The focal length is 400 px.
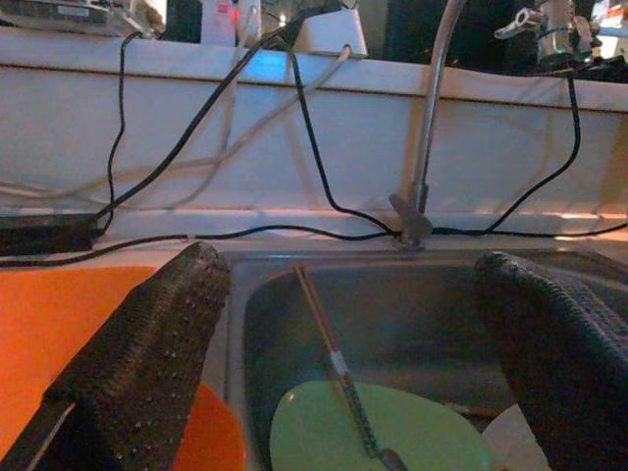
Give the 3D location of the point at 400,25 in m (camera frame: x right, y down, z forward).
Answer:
(0.126, -0.316, 0.589)

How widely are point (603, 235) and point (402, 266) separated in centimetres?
39.2

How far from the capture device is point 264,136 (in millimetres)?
504

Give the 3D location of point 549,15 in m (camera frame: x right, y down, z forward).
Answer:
(0.181, -0.172, 0.305)

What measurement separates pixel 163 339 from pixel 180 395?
0.012m

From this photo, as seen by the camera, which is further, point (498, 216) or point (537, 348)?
point (498, 216)

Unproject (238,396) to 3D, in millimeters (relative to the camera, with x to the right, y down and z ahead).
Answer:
(-52, 108, 265)

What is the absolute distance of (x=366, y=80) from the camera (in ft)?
1.647

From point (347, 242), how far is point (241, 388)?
31.5cm

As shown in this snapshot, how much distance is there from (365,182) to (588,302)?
1.604 feet

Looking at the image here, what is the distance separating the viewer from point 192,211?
52.9cm

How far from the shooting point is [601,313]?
0.068m

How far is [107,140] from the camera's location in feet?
1.533

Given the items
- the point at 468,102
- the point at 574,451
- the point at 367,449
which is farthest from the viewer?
the point at 468,102

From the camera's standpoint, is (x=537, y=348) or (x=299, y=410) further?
(x=299, y=410)

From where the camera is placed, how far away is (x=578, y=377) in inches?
2.57

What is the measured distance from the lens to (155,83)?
18.13 inches

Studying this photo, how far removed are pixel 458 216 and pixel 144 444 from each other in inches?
23.85

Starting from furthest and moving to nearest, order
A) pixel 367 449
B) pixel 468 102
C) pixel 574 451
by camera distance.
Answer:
pixel 468 102
pixel 367 449
pixel 574 451

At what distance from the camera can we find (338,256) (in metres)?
0.518

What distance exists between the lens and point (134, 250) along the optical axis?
47.8 centimetres

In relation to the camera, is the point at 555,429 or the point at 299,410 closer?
the point at 555,429

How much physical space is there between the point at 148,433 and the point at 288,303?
1.337 ft
